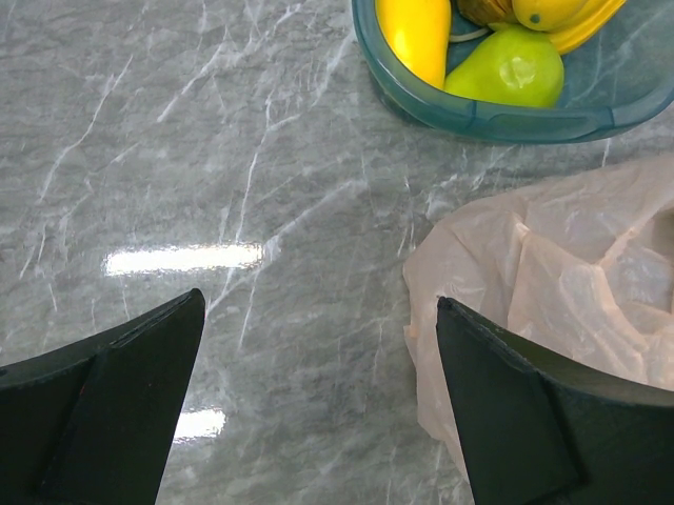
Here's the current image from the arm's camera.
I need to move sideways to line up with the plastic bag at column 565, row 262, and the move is 13.6 centimetres to the right.
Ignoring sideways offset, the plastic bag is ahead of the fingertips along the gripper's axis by 6.5 centimetres.
